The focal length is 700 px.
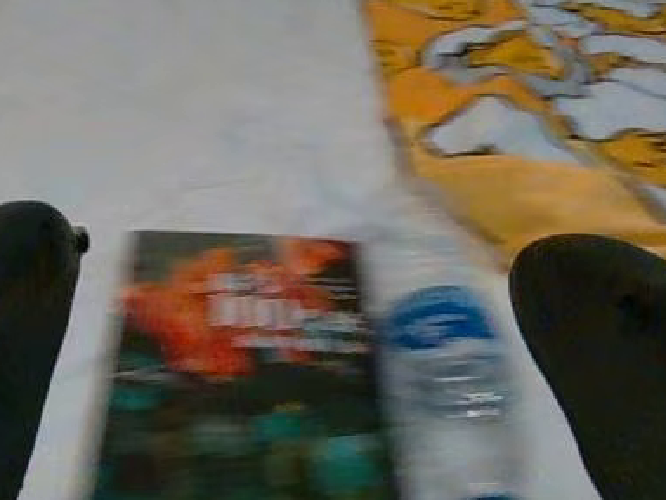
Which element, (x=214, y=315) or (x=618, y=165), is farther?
(x=618, y=165)

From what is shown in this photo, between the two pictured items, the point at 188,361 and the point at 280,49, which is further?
the point at 280,49

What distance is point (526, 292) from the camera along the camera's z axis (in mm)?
106

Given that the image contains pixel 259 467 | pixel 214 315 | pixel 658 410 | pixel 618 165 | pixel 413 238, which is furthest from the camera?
pixel 618 165

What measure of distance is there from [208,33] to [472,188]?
0.41 meters

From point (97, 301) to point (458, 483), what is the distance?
21.0 centimetres

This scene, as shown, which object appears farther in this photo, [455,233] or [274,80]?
[274,80]

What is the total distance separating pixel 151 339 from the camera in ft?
1.22

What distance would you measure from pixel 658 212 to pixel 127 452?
0.35m

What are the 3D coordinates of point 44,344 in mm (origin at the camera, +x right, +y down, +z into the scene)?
(-36, 12, 85)

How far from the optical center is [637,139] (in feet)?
2.12

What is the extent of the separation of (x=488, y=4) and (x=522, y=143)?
1.324ft

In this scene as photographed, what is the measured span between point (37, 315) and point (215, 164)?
18.60 inches

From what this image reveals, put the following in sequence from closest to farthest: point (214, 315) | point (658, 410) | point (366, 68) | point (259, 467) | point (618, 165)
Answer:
1. point (658, 410)
2. point (259, 467)
3. point (214, 315)
4. point (618, 165)
5. point (366, 68)

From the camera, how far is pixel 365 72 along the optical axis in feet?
2.39

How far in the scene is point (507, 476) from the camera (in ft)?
1.14

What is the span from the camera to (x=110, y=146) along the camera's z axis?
21.72 inches

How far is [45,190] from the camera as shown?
490 mm

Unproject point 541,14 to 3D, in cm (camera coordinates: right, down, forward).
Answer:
(25.8, -29.4, 91.2)

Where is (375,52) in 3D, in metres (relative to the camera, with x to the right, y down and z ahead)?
(0.045, -0.211, 0.769)

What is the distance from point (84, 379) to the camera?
0.35m

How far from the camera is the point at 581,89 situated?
72.7 cm

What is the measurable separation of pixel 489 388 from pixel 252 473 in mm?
120
